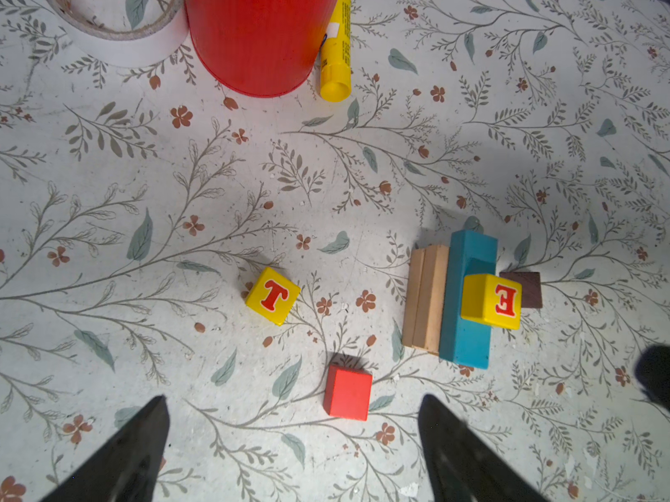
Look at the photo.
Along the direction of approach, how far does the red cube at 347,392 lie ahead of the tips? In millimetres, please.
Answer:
77 millimetres
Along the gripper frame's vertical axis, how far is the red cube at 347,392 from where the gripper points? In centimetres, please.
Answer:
Down 8.8 centimetres
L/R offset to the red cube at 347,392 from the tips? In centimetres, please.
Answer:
Right 4.1 centimetres
